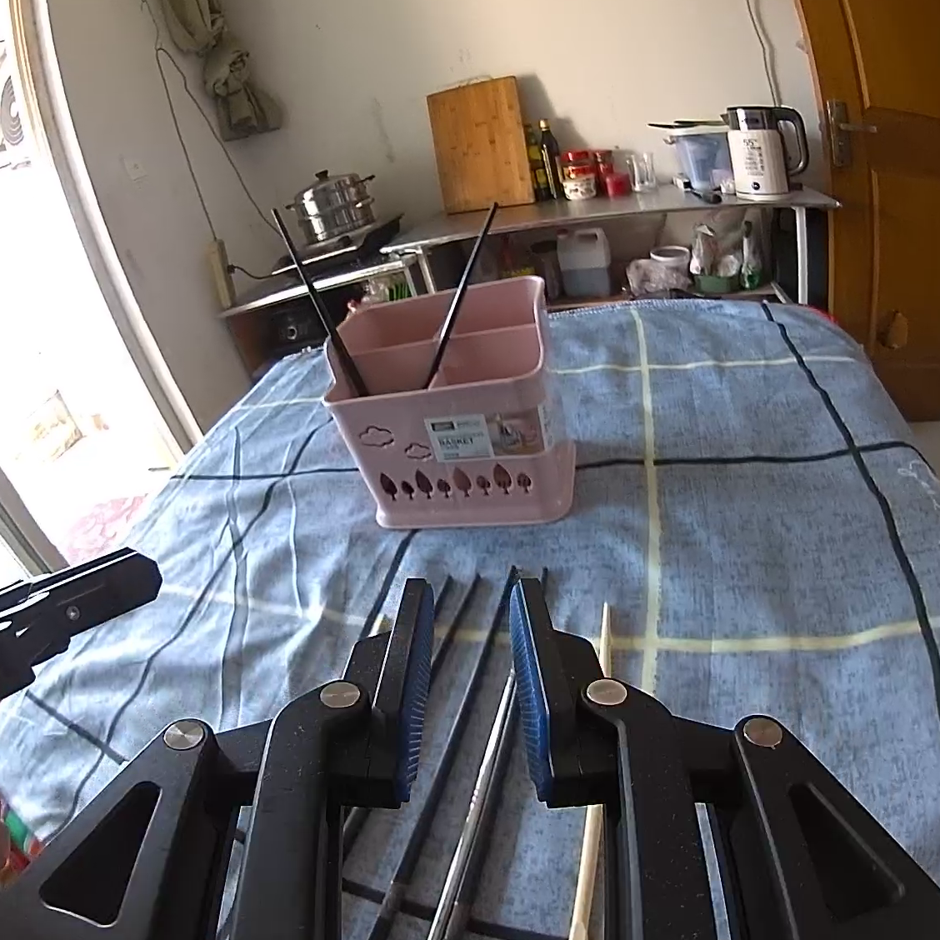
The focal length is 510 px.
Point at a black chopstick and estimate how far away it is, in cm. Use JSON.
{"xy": [343, 352], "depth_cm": 34.8}
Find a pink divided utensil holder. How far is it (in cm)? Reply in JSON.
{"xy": [477, 447], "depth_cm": 32.1}
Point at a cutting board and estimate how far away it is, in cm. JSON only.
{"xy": [482, 161], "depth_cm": 142.3}
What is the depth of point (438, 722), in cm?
24.1
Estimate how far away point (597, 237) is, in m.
1.421
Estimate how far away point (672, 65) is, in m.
1.108
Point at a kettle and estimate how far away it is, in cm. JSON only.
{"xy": [764, 176], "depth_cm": 90.8}
